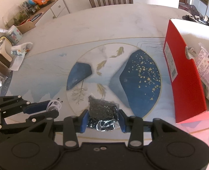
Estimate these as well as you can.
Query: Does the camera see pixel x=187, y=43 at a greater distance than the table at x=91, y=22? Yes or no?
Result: No.
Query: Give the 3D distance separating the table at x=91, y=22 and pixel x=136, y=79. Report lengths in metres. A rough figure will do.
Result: roughly 0.33 m
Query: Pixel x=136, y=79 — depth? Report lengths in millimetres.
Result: Looks like 252 mm.
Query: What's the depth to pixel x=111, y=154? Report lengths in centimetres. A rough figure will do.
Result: Somewhere near 5 cm.
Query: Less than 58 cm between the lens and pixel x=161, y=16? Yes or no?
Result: Yes.
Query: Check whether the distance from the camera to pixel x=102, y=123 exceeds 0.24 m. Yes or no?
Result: No.
